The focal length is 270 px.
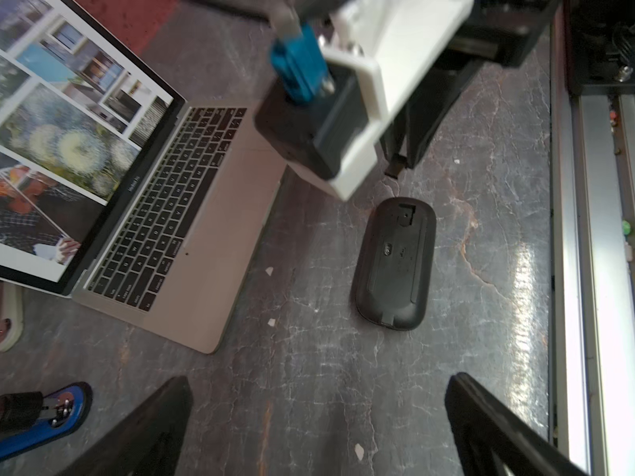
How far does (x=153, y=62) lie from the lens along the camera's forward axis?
1.720 ft

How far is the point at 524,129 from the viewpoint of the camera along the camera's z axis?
0.863 ft

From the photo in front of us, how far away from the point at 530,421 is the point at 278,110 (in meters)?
0.234

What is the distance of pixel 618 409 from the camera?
0.168m

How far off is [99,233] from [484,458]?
42.1 cm

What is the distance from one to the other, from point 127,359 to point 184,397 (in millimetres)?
240

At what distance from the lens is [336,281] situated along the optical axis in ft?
0.818

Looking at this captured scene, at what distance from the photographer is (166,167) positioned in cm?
36.9

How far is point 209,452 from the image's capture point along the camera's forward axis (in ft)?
0.716

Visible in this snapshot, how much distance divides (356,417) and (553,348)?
14.8cm

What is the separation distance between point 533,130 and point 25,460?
0.571m

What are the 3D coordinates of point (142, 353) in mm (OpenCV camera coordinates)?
(-176, 109, 271)

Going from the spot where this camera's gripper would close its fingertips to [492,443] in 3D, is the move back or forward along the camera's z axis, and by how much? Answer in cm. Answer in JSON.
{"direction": "back", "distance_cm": 2.3}

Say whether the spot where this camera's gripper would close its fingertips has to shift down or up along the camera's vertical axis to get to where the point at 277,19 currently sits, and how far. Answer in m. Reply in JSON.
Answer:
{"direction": "up", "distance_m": 0.106}

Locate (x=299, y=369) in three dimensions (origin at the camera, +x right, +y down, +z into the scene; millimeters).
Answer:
(-15, 103, 227)

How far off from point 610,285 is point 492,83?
22.0 cm

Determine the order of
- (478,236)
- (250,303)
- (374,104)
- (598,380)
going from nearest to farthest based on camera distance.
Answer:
(374,104), (598,380), (478,236), (250,303)

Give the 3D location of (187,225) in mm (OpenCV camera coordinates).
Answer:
(-153, -14, 316)

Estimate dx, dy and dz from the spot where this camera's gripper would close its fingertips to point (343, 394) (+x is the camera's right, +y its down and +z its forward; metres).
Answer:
(0.019, 0.065, 0.115)

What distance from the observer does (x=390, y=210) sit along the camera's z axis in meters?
0.237

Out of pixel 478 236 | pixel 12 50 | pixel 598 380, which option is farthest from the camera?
pixel 12 50

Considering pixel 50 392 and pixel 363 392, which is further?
pixel 50 392

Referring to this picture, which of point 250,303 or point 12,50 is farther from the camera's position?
point 12,50

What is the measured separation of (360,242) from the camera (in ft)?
0.851

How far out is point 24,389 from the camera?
290mm

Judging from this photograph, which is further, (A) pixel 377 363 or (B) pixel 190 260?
(B) pixel 190 260

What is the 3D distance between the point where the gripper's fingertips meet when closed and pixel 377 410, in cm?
13.4
